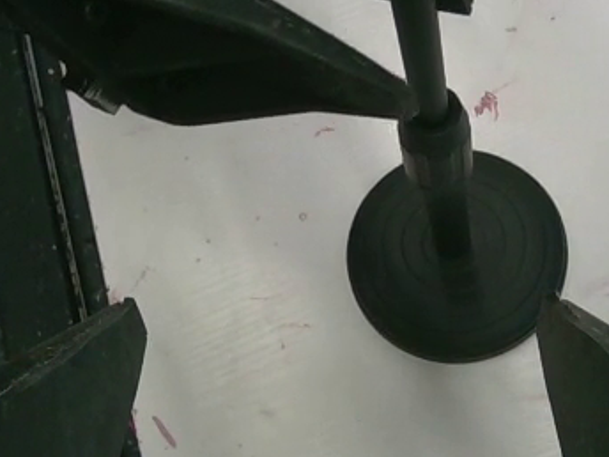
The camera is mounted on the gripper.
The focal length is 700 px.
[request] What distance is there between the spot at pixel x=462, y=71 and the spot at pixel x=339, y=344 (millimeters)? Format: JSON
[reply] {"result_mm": 167}
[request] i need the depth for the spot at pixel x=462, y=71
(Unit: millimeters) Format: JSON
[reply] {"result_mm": 385}
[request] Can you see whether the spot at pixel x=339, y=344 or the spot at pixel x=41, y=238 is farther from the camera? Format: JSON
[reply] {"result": "spot at pixel x=41, y=238"}
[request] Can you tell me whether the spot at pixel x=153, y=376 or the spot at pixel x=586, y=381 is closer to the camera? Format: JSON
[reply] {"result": "spot at pixel x=586, y=381"}
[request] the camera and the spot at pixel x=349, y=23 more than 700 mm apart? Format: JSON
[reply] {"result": false}
